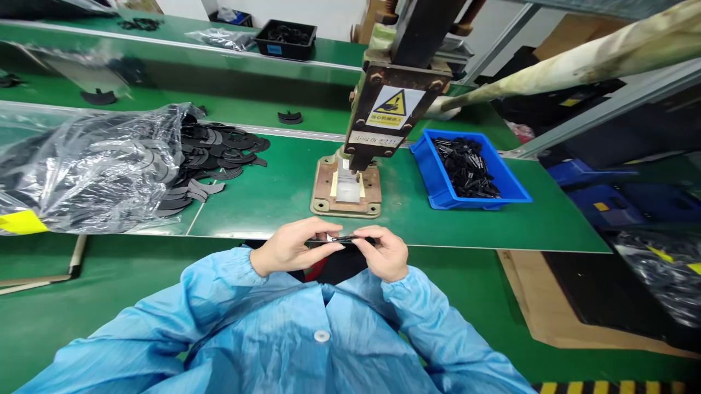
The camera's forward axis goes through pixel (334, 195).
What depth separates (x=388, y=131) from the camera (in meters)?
0.225

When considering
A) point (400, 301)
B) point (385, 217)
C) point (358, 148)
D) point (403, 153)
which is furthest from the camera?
point (403, 153)

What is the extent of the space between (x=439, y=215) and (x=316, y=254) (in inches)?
14.90

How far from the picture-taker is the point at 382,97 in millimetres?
180

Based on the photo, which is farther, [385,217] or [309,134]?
[309,134]

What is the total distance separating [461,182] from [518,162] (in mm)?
450

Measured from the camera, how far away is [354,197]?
377mm

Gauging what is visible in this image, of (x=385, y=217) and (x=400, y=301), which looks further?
(x=385, y=217)

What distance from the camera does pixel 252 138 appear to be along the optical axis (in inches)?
20.35

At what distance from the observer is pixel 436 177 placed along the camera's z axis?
0.470 m

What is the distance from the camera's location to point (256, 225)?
0.374 metres

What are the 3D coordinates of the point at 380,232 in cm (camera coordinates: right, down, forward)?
(7.5, 7.9, 28.3)

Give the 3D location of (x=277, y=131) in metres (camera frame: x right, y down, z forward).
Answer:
(-0.179, -0.268, 0.550)

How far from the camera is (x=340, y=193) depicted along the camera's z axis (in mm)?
380

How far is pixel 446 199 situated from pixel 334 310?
16.38 inches

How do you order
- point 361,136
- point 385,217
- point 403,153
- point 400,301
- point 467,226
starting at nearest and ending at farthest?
point 361,136
point 400,301
point 385,217
point 467,226
point 403,153

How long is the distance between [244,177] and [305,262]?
329 mm

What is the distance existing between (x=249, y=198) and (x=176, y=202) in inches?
5.84

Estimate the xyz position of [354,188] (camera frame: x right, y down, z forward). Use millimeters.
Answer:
(45, -20, 388)

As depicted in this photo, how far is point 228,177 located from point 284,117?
342mm

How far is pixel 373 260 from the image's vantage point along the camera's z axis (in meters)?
0.292

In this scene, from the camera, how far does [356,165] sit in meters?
0.320

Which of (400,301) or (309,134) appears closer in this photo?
(400,301)
